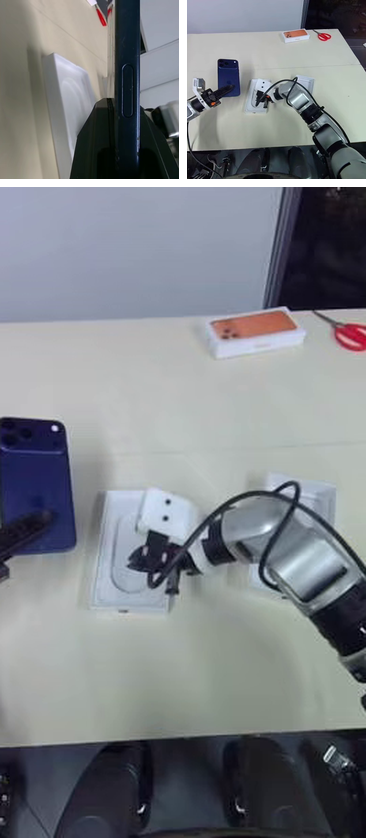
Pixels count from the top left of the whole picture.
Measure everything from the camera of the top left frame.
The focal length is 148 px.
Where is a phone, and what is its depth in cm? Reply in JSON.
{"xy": [128, 85], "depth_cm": 6.0}
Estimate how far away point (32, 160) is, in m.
0.151
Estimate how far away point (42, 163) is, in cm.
16.1
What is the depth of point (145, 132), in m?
0.067
